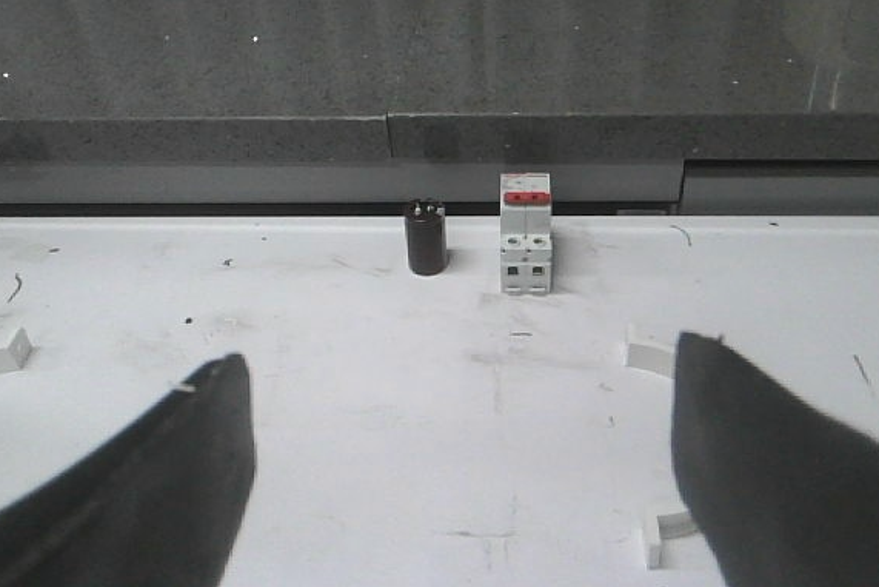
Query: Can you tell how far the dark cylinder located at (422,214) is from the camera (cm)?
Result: 54.2 centimetres
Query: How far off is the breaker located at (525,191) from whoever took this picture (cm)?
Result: 52.3 centimetres
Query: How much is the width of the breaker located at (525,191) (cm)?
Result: 3.4 centimetres
